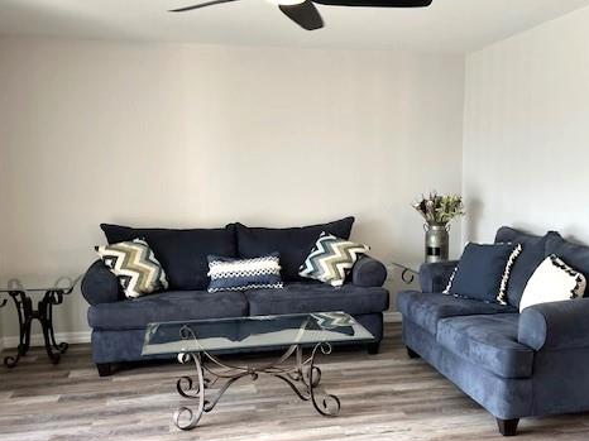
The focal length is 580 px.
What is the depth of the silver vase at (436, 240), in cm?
479.3
